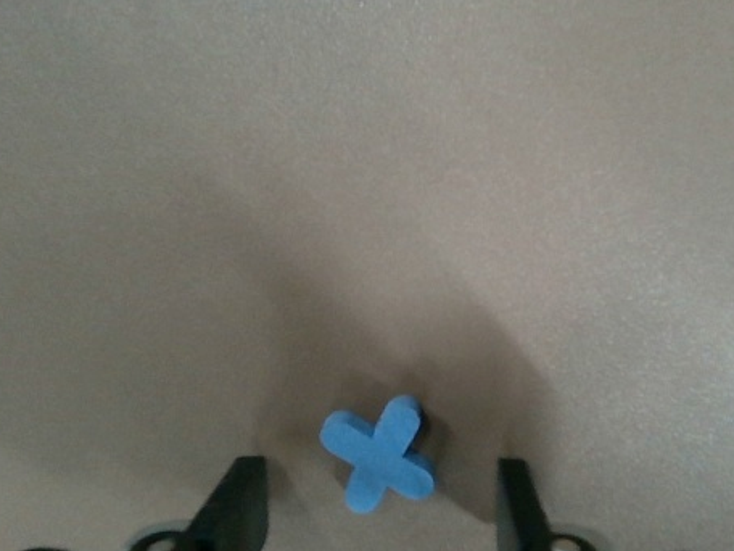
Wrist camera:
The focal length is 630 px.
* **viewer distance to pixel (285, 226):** 5.9 inches
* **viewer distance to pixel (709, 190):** 5.4 inches
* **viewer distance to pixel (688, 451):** 5.8 inches
